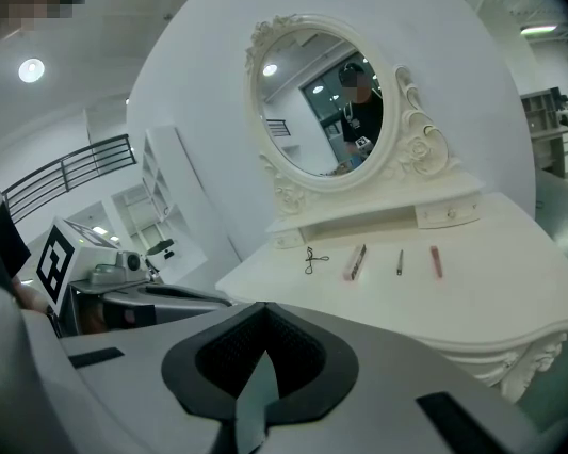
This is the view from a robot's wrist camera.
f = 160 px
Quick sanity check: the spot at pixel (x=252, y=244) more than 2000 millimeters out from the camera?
no

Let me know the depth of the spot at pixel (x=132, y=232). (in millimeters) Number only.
2564

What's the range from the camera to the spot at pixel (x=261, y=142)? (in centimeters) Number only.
65.0

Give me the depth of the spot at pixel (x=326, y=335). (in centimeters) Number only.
6.9

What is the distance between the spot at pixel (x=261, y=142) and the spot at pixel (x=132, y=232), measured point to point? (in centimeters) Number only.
365.1

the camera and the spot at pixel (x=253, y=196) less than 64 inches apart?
yes

